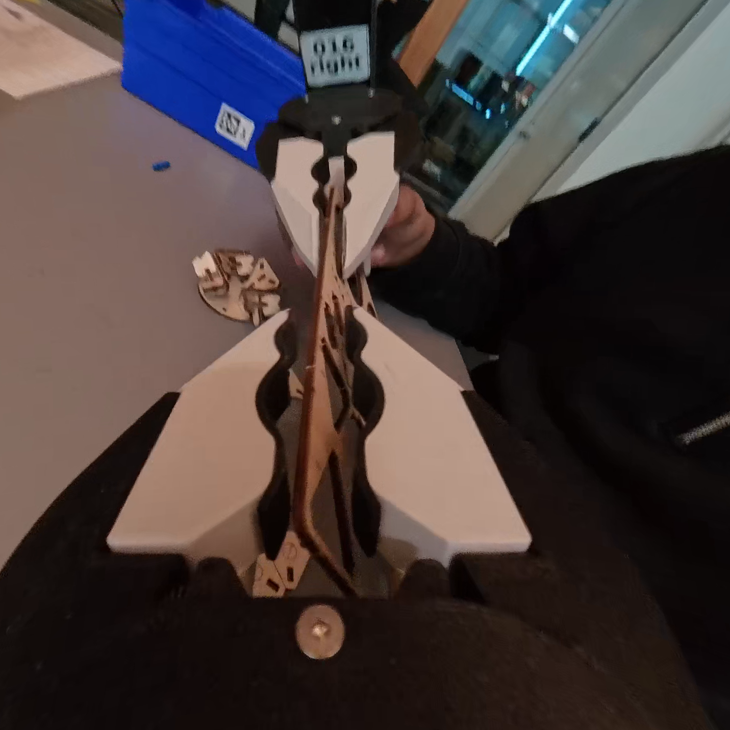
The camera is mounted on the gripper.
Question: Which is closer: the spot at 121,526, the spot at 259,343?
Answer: The spot at 121,526.

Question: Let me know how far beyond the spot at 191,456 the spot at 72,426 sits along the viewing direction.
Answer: Roughly 102 mm.

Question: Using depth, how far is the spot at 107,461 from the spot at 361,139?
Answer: Roughly 207 mm.

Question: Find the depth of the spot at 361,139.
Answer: Roughly 219 mm.

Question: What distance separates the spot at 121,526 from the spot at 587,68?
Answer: Roughly 4215 mm.

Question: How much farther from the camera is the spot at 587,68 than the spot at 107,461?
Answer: Roughly 3126 mm.

